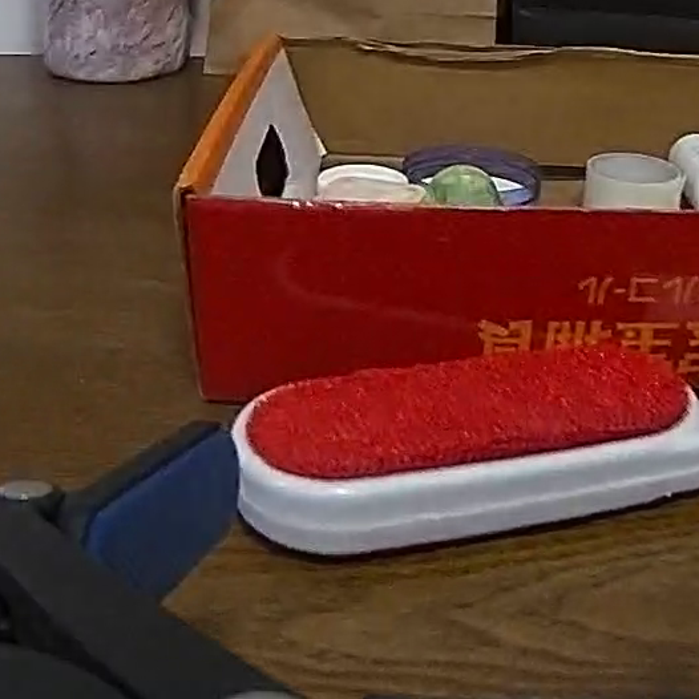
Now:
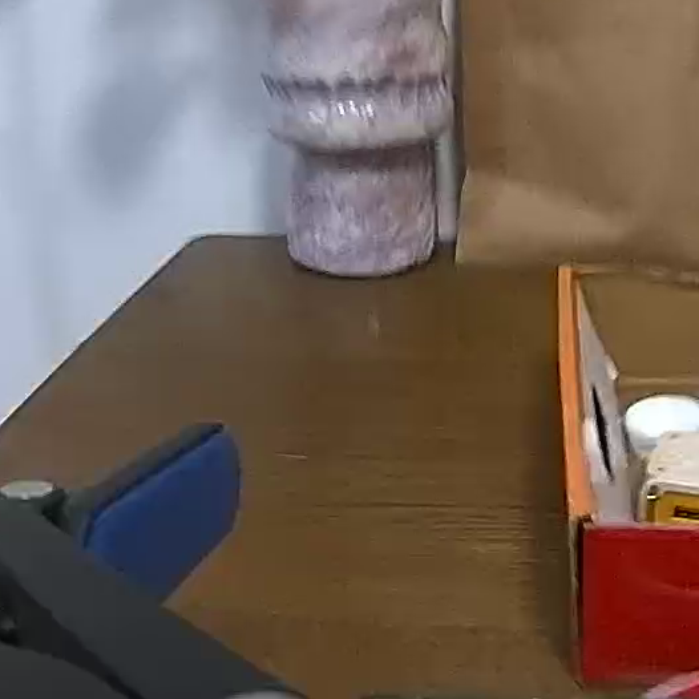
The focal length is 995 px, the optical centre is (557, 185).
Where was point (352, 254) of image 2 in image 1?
[99, 59]
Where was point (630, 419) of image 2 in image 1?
[322, 180]
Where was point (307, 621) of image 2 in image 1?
out of view
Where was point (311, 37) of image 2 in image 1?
out of view
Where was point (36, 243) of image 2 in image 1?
out of view
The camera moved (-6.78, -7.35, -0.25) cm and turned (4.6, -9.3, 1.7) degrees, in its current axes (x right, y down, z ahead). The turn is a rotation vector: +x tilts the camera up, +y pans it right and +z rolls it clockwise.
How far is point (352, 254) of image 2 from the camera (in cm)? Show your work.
Same point in image 1: (99, 59)
Lens distortion: too large to triangulate
Estimated depth ≈ 67.4 cm
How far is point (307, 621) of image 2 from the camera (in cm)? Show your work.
Same point in image 1: out of view, so can't triangulate
Estimated depth ≈ 33.3 cm
